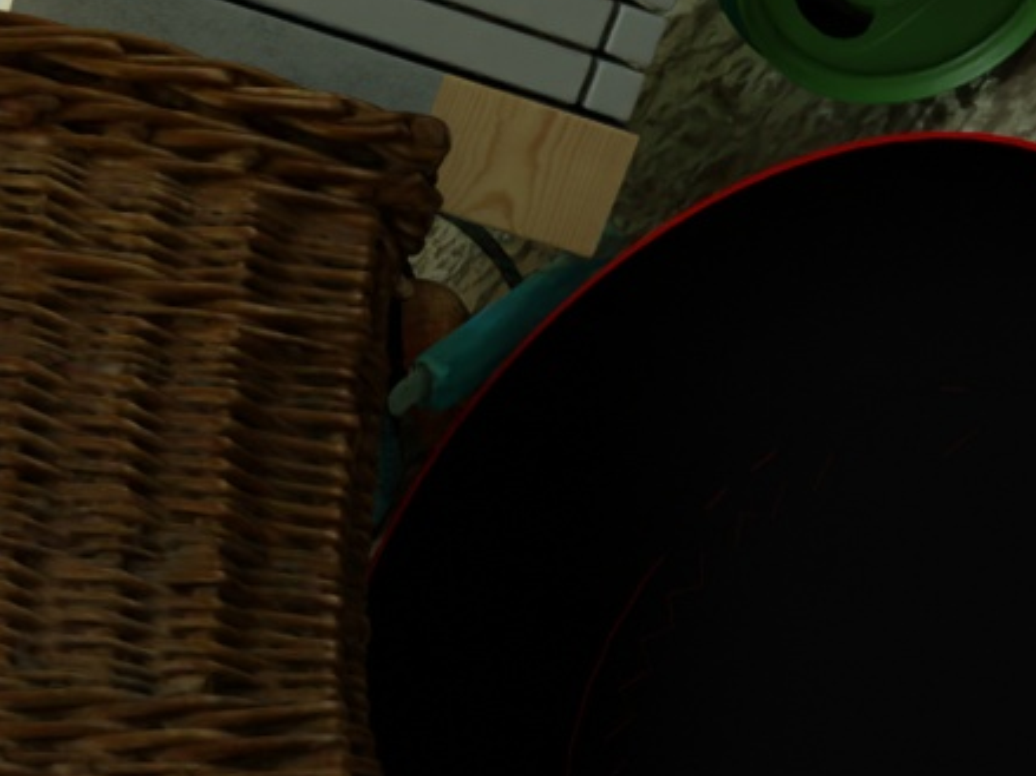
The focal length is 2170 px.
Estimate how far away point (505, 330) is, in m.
0.518
